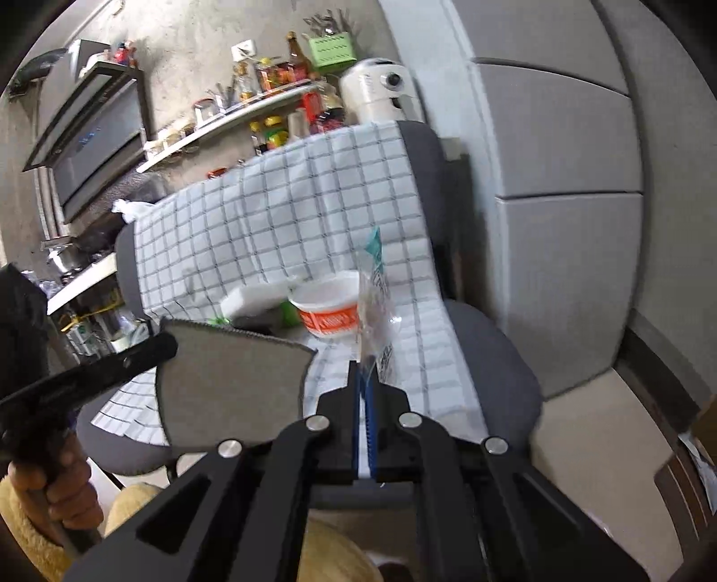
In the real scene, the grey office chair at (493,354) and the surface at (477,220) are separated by 39.4 cm, point to point.
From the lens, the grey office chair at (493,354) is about 31.4 cm away.
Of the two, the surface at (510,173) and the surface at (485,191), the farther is the surface at (485,191).
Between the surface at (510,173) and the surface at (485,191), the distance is 10.2 cm.
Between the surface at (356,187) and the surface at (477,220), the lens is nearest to the surface at (356,187).
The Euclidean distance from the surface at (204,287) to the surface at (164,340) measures 43.6 cm.
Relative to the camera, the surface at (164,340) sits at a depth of 15.0 cm.
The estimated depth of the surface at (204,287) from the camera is 53.1 cm.
